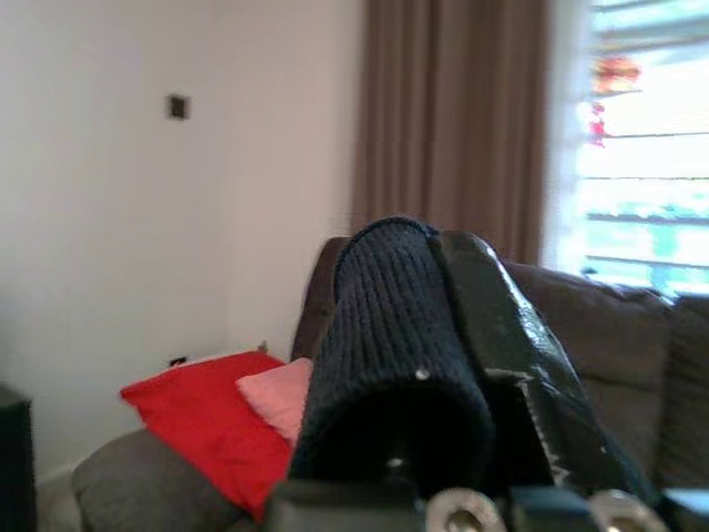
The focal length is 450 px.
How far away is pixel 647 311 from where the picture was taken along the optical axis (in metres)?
0.866

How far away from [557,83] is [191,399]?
1.148 meters

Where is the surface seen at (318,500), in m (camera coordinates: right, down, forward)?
(-0.004, 0.031, 0.057)

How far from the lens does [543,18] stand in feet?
3.732

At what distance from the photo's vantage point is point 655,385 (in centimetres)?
83.6

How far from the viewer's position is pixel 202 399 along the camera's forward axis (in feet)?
2.956

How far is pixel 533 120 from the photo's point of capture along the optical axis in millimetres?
1168

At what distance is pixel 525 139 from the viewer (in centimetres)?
118.2

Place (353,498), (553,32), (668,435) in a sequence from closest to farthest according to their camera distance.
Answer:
(353,498), (668,435), (553,32)

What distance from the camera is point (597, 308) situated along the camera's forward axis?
88.5 cm

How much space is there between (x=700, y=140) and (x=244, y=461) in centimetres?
129.2

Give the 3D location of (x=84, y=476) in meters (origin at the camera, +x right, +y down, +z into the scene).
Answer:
(-0.481, 0.388, 0.803)

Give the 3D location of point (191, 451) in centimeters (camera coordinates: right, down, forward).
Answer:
(-30.4, 36.0, 83.8)

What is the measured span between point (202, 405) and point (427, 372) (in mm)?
916

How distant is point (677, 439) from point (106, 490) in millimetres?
1021

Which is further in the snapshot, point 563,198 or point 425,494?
point 563,198

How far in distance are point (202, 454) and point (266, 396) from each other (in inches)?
6.06

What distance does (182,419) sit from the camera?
2.868 ft

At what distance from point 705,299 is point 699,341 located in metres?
0.090

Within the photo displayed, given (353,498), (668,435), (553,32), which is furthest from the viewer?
(553,32)

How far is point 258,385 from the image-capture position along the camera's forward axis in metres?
0.907

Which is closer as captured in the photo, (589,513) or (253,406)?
(589,513)

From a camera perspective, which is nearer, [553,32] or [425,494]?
[425,494]
